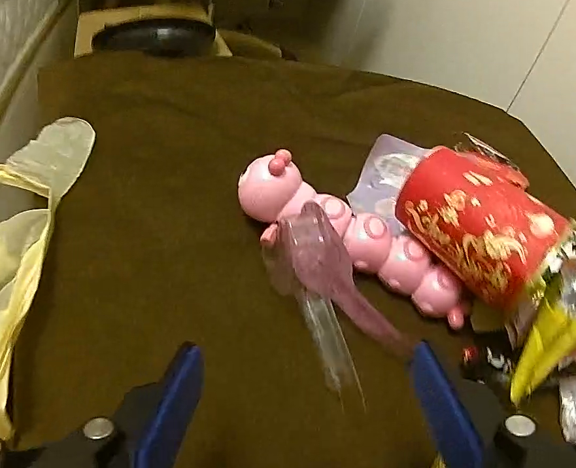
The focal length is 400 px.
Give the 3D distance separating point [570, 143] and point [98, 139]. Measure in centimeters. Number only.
71.4
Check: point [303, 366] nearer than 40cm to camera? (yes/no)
yes
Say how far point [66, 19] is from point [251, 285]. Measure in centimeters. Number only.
111.7
